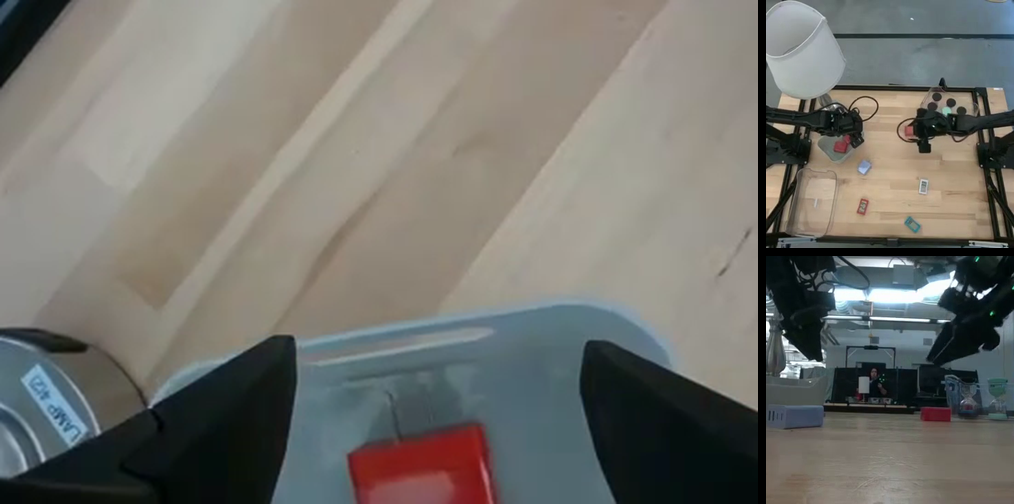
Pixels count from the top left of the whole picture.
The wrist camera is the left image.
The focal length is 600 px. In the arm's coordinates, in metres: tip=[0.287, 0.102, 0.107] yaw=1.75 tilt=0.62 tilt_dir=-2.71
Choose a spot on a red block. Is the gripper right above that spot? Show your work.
Red block: at (420, 503)
Going straight down, the gripper lands at: (464, 388)
Error right in the picture ≈ -0.014 m
Error up in the picture ≈ -0.036 m
Picture right, in the arm's axes = (cos(yaw), sin(yaw)) = (cos(1.75), sin(1.75)) = (-0.178, 0.984)
Picture up, in the arm's axes = (-sin(yaw), cos(yaw)) = (-0.984, -0.178)
Move = error right × picture right + error up × picture up = -0.014 × (-0.178, 0.984) + (-0.036) × (-0.984, -0.178) = (0.038, -0.007) m
Goal = tip + move = (0.287, 0.102) + (0.038, -0.007) = (0.325, 0.095) m
Length of the move = √(0.038² + (-0.007)²) = 0.039 m
Lined up (within 0.02 m)? 0.039 ≥ 0.02, so no
